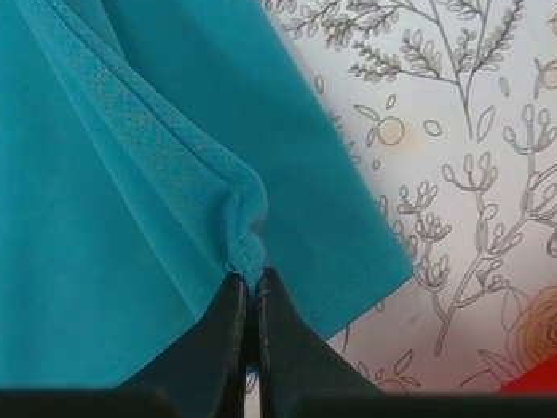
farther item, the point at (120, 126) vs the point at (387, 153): The point at (387, 153)
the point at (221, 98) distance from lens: 198 millimeters
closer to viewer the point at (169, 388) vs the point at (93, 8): The point at (169, 388)
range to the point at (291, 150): 202 millimeters
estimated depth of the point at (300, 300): 210 millimeters
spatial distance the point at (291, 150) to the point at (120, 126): 59 millimeters
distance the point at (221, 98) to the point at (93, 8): 47 millimeters
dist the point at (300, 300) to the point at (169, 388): 133 millimeters
